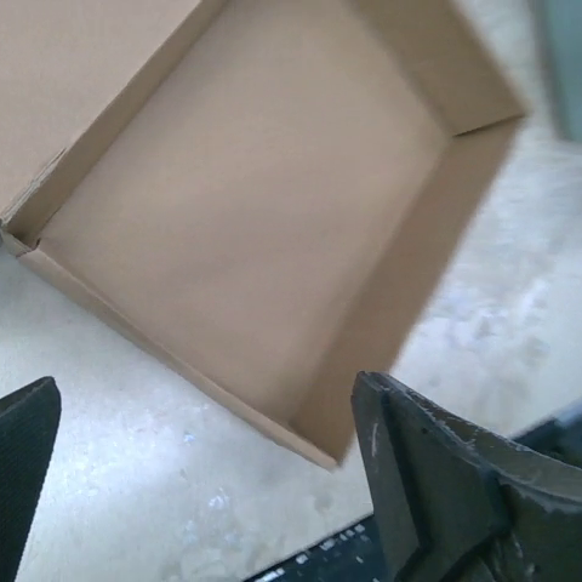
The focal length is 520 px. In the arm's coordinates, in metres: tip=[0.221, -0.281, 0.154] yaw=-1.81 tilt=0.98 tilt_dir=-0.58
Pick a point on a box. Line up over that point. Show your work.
Box: pixel (228, 157)
Where the gripper would land: (103, 355)
Offset right in the image ~ 0.067 m
Offset up in the image ~ 0.112 m
Image right, in the arm's axes = (cos(yaw), sin(yaw)) = (cos(-1.81), sin(-1.81)) = (-0.237, -0.972)
Image up, in the arm's axes = (-sin(yaw), cos(yaw)) = (0.972, -0.237)
Move = offset right * image right + offset up * image up = 0.067 * (-0.237, -0.972) + 0.112 * (0.972, -0.237) = (0.093, -0.092) m
Goal = tip + move = (0.221, -0.281) + (0.093, -0.092) = (0.314, -0.373) m
Distance to move = sqrt(0.093**2 + (-0.092)**2) = 0.131 m
Already lined up (within 0.02 m)? 0.131 >= 0.02, so no
